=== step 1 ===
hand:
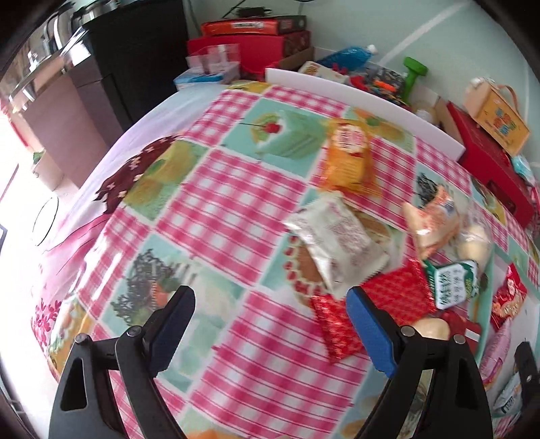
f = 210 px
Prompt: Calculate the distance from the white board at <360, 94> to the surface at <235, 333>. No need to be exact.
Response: about 0.38 m

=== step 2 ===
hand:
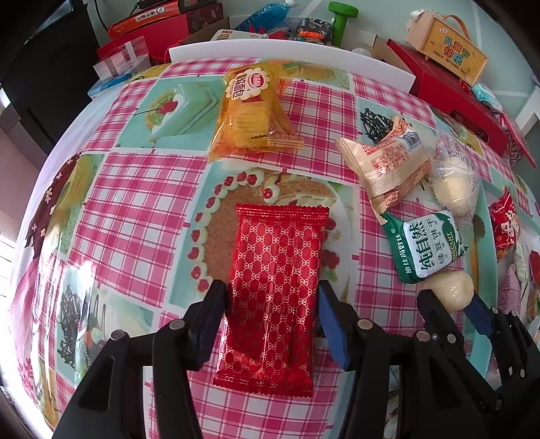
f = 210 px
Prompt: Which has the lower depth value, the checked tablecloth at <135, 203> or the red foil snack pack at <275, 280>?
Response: the red foil snack pack

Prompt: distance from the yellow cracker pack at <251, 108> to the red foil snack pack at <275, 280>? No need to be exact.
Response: about 0.11 m

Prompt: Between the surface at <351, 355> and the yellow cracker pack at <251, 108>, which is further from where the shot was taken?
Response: the yellow cracker pack at <251, 108>

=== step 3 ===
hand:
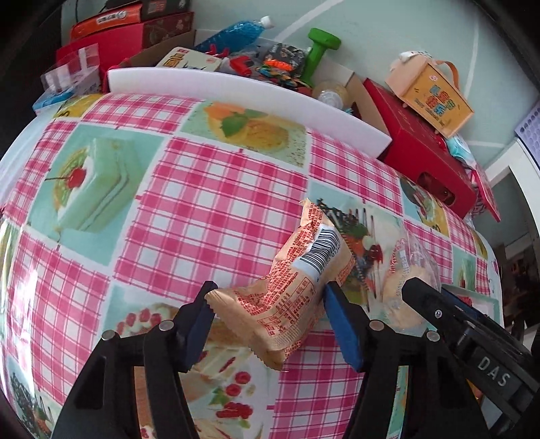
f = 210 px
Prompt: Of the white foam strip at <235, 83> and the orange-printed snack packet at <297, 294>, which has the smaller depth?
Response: the orange-printed snack packet

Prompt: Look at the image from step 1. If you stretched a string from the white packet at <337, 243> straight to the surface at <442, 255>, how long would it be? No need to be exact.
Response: about 0.15 m

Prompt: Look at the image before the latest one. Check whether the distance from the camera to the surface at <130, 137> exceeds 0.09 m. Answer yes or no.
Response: yes

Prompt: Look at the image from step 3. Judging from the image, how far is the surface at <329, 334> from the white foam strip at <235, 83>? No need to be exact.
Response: about 0.26 m

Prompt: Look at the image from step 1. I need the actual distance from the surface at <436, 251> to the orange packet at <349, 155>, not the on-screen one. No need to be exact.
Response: about 0.15 m

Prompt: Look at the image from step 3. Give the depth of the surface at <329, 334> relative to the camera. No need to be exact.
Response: about 0.13 m

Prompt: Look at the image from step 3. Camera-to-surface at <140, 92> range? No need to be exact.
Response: about 0.18 m

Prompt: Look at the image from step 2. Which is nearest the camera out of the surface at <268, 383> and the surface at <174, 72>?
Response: the surface at <268, 383>

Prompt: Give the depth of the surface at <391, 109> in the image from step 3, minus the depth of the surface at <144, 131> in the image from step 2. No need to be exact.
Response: 0.11 m

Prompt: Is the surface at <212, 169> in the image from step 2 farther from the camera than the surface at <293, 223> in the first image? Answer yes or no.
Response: no

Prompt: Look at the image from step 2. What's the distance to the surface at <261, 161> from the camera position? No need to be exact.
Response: about 0.16 m

